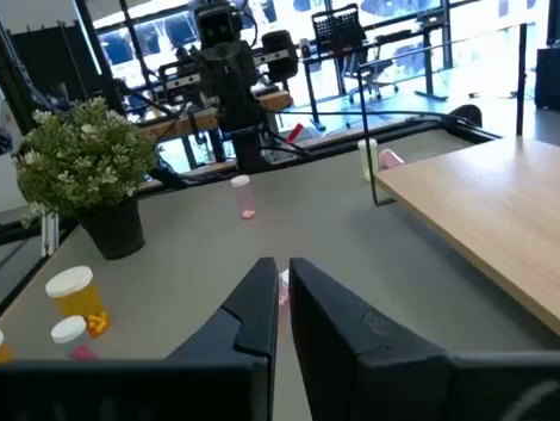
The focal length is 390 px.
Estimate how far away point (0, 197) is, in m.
2.957
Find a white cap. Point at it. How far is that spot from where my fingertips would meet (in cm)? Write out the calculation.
Where the fingertips would meet: pixel (290, 279), depth ≈ 10.9 cm
White cap: pixel (73, 279), depth ≈ 44.1 cm
Ahead = object depth − fingertip depth = 44.1 − 10.9 = 33.2 cm
Right of the fingertips ≈ -21.4 cm
Down from the fingertips ≈ 5.7 cm
Distance = √(ahead² + right² + down²) = √(33.2² + (-21.4)² + 5.7²) = 39.9 cm
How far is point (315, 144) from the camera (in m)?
0.882
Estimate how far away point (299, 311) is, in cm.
8.8
